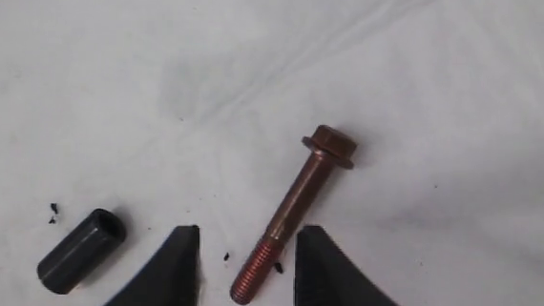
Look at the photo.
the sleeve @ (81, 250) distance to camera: 18 centimetres
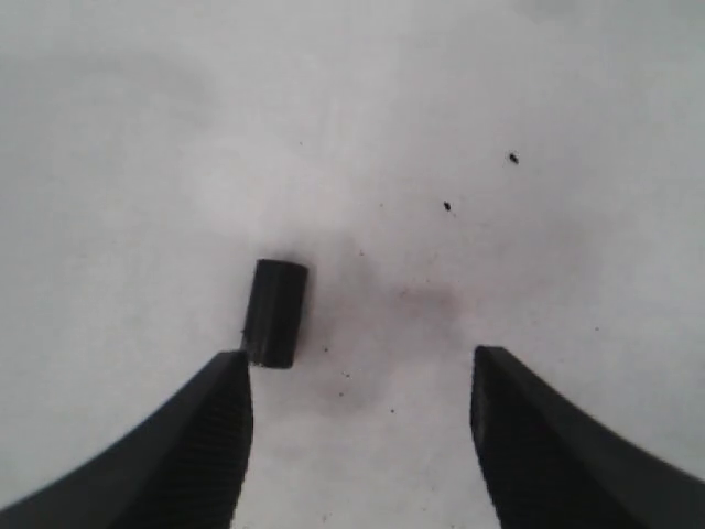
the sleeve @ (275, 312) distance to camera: 17 centimetres
